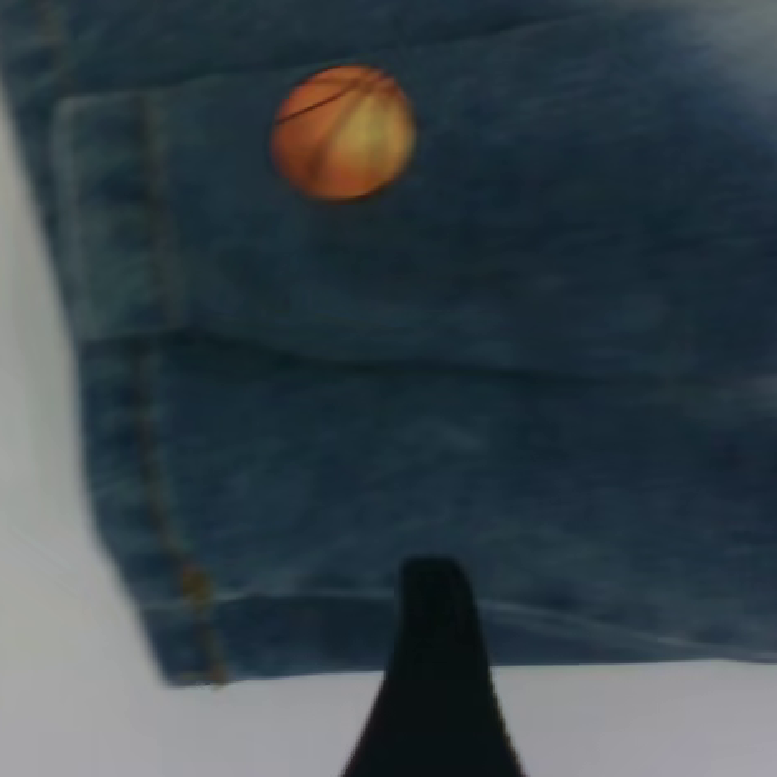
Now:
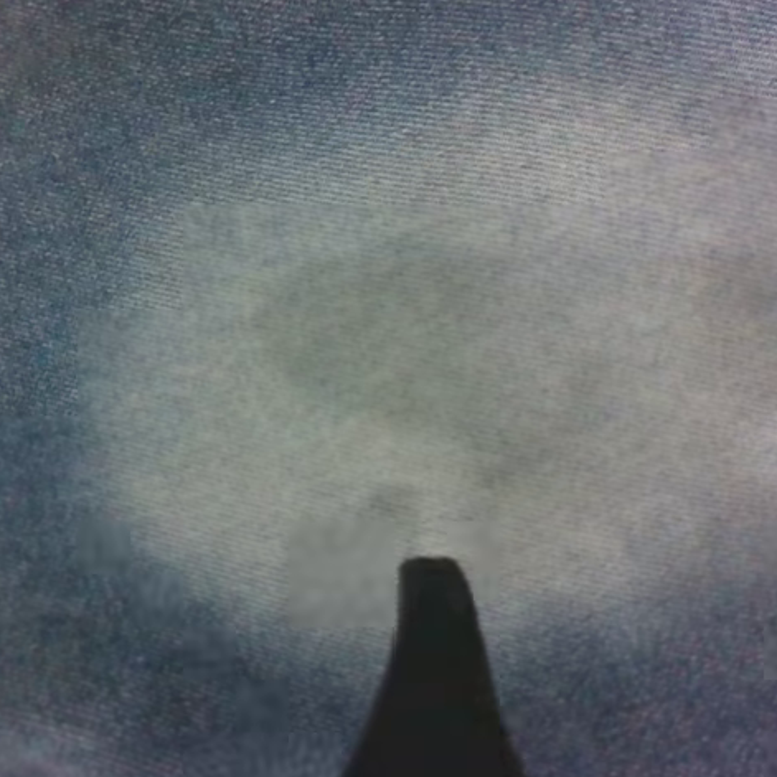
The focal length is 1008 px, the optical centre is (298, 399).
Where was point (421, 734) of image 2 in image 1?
on the gripper
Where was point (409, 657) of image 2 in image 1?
on the gripper
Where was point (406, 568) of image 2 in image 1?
on the gripper
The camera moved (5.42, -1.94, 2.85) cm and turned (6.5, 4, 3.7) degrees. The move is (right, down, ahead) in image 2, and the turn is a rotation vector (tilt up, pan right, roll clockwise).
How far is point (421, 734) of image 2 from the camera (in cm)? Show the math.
Same point in image 1: it moves with the camera, so can't triangulate
Depth by eye ≈ 8.8 cm
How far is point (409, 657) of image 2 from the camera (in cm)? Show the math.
Same point in image 1: it moves with the camera, so can't triangulate
Depth by eye ≈ 10.1 cm
